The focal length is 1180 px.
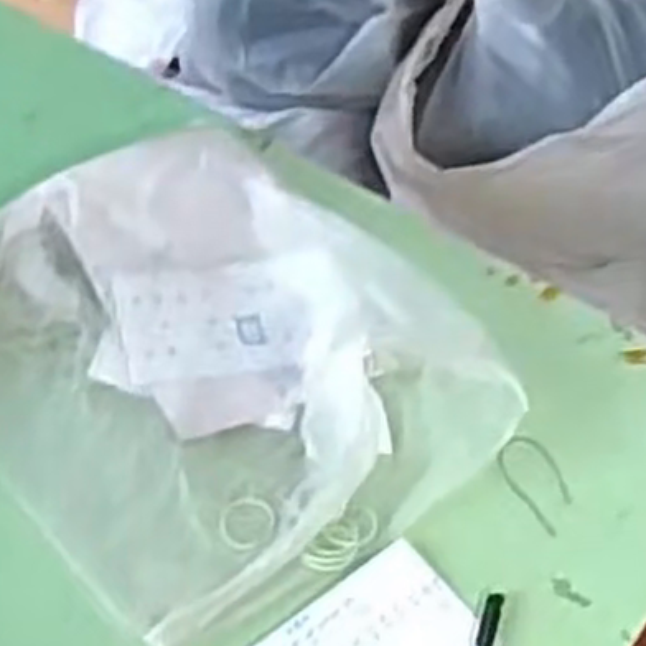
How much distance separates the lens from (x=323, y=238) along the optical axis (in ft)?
3.376

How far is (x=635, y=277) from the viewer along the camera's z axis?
1.617 metres

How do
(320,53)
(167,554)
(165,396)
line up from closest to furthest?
1. (167,554)
2. (165,396)
3. (320,53)

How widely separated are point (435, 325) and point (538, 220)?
73.3 cm

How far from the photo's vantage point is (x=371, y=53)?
1.751 metres

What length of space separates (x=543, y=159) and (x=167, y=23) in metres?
0.863

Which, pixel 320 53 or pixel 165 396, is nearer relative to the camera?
pixel 165 396

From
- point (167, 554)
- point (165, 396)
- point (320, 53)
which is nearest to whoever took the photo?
point (167, 554)

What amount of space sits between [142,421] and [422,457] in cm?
21.7

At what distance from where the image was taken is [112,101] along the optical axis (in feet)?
4.132

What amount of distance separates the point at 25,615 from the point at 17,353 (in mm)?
231

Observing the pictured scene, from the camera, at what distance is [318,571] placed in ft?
2.753

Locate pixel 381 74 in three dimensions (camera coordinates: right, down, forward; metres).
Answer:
(0.083, -0.364, 1.779)

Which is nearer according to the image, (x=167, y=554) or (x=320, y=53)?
(x=167, y=554)

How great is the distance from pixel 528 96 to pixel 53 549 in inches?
39.06

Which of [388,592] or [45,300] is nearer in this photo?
[388,592]

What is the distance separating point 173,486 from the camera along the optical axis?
876 millimetres

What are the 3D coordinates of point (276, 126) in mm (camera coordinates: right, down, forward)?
(-77, -314, 1907)

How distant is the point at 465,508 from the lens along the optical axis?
88.3 centimetres

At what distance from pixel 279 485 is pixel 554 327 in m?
0.278

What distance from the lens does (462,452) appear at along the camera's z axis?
88.7 cm

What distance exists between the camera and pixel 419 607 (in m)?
0.830

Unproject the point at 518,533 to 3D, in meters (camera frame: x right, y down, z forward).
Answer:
(0.142, 0.154, 0.878)
